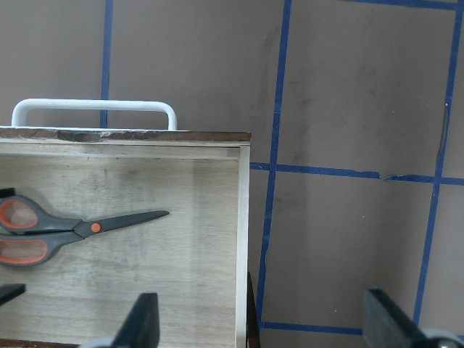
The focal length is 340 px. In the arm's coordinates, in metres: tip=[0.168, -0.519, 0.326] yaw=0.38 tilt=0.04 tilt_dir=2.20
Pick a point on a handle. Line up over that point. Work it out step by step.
Handle: pixel (25, 105)
Going straight down, the gripper lands at: (248, 225)
Offset right in the image ≈ -0.225 m
Offset up in the image ≈ 0.122 m
Image right, in the arm's axes = (cos(yaw), sin(yaw)) = (cos(0.38), sin(0.38)) = (0.929, 0.371)
Image up, in the arm's axes = (-sin(yaw), cos(yaw)) = (-0.371, 0.929)
Move = offset right × image right + offset up × image up = -0.225 × (0.929, 0.371) + 0.122 × (-0.371, 0.929) = (-0.254, 0.030) m
Target = tip + move = (0.168, -0.519) + (-0.254, 0.030) = (-0.086, -0.489) m
Length of the move = √((-0.254)² + 0.030²) = 0.256 m
Lined up before the move (within 0.02 m)? 0.256 ≥ 0.02, so no
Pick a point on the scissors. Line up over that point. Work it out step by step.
Scissors: pixel (39, 232)
Going straight down, the gripper lands at: (248, 225)
Offset right in the image ≈ -0.224 m
Offset up in the image ≈ -0.012 m
Image right, in the arm's axes = (cos(yaw), sin(yaw)) = (cos(0.38), sin(0.38)) = (0.929, 0.371)
Image up, in the arm's axes = (-sin(yaw), cos(yaw)) = (-0.371, 0.929)
Move = offset right × image right + offset up × image up = -0.224 × (0.929, 0.371) + (-0.012) × (-0.371, 0.929) = (-0.204, -0.094) m
Target = tip + move = (0.168, -0.519) + (-0.204, -0.094) = (-0.036, -0.613) m
Length of the move = √((-0.204)² + (-0.094)²) = 0.225 m
Lined up before the move (within 0.02 m)? 0.225 ≥ 0.02, so no
